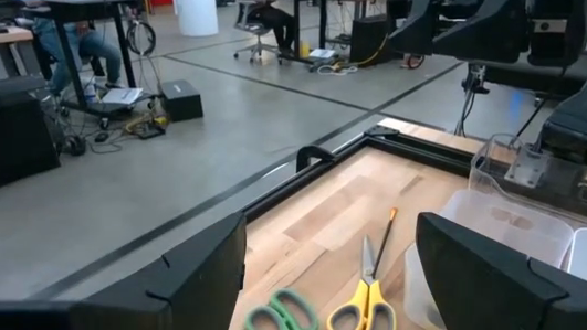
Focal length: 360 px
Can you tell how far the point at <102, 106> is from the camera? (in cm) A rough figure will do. Looking through the camera, the point at <102, 106> is about 332 cm away.
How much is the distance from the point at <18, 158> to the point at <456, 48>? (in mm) Measured in 3D, the distance from the point at <18, 158> to the point at <456, 48> is 2805 mm.
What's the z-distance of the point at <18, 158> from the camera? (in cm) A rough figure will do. The z-distance from the camera to the point at <18, 158> is 234 cm.
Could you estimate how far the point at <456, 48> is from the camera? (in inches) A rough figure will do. The camera is separated from the point at <456, 48> by 11 in.
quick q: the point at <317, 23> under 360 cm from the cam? nope
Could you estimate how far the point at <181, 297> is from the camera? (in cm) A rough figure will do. The distance between the lens and the point at <181, 297> is 6 cm.
